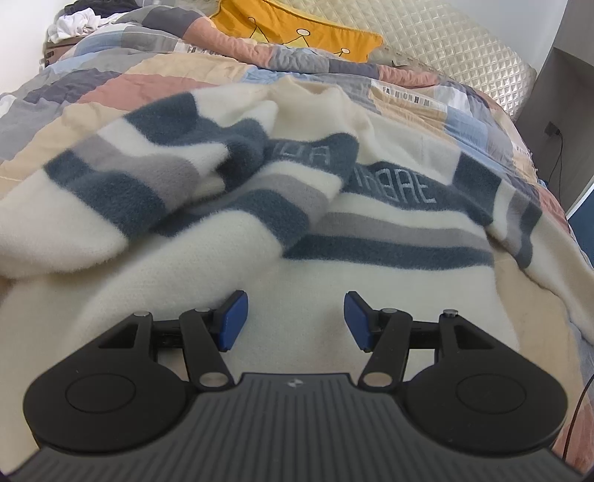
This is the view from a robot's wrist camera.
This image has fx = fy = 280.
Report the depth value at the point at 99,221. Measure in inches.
Roughly 5.3in from the viewpoint.
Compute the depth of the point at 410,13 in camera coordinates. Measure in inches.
Approximately 32.4in.
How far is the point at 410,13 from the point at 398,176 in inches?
Roughly 40.6in in a straight line.
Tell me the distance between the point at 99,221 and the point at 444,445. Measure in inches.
7.3in or so.
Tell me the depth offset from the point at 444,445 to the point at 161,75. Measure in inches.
The gap is 15.4in.
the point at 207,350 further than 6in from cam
No
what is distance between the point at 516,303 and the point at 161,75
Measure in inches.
Around 26.7in, point to point.
